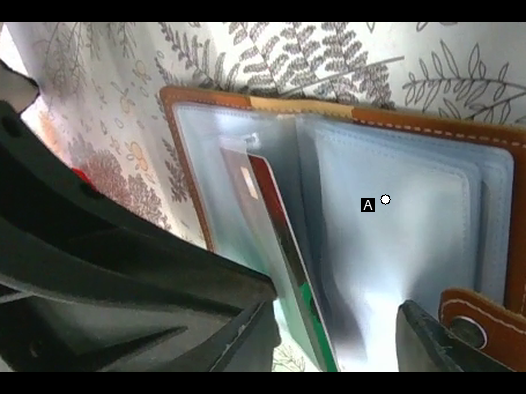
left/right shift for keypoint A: right: 1.5 centimetres
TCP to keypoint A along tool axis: 2.1 centimetres
